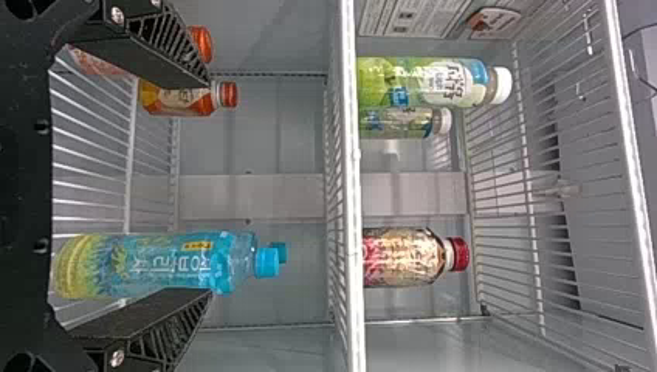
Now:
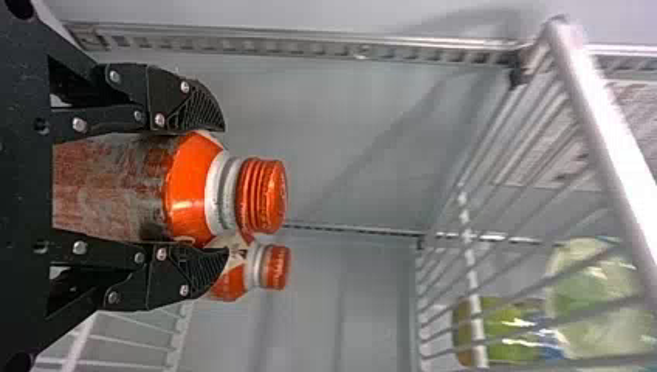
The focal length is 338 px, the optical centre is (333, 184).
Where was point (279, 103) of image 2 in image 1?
out of view
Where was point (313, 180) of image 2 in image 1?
[245, 38]
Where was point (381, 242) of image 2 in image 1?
[302, 81]
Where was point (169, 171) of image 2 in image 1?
hidden
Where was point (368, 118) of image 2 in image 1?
out of view
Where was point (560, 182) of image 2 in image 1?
[397, 32]
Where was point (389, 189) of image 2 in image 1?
[296, 42]
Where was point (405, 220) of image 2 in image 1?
[313, 64]
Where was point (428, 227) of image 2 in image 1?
[329, 68]
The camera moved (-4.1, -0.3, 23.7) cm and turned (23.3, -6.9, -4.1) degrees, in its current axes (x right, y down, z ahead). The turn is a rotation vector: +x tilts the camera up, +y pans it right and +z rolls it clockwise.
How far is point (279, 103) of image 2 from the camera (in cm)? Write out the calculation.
Same point in image 1: out of view, so can't triangulate
Estimated depth ≈ 25.2 cm
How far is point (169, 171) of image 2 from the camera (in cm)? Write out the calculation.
Same point in image 1: hidden, so can't triangulate
Estimated depth ≈ 15.5 cm
